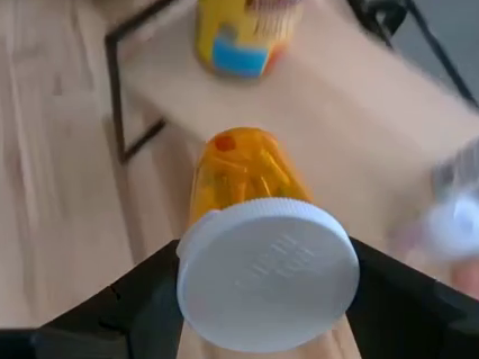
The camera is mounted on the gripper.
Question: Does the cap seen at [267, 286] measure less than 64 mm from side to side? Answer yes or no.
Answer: Yes.

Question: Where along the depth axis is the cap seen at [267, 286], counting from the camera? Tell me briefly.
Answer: It's about 86 mm away.

